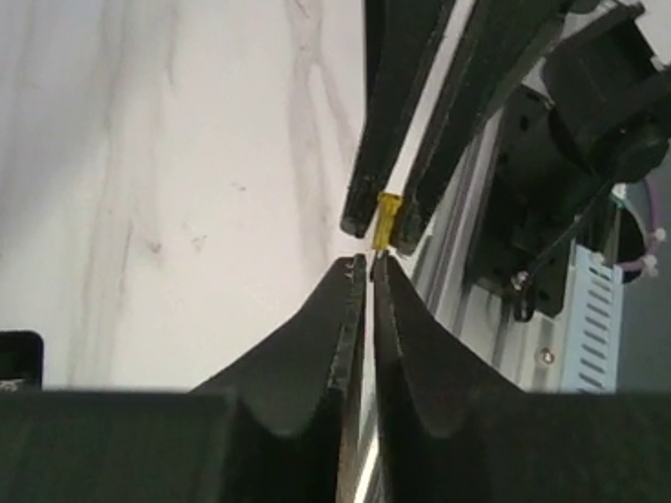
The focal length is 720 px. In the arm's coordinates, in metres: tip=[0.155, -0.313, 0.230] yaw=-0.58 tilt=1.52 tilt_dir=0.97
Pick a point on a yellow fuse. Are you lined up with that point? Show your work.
Yellow fuse: at (391, 203)
Where the gripper would land if lowered vertically: (146, 496)
Error right in the image ≈ 0.007 m
Error up in the image ≈ 0.009 m
Image right, in the arm's axes = (cos(yaw), sin(yaw)) = (cos(-0.58), sin(-0.58)) = (0.836, -0.548)
Image up, in the arm's axes = (-sin(yaw), cos(yaw)) = (0.548, 0.836)
Move = error right × image right + error up × image up = 0.007 × (0.836, -0.548) + 0.009 × (0.548, 0.836) = (0.011, 0.004) m
New position = tip + move = (0.155, -0.313) + (0.011, 0.004) = (0.166, -0.309) m
Length of the move = √(0.011² + 0.004²) = 0.012 m
Lined up (within 0.02 m)? 0.012 < 0.02, so yes
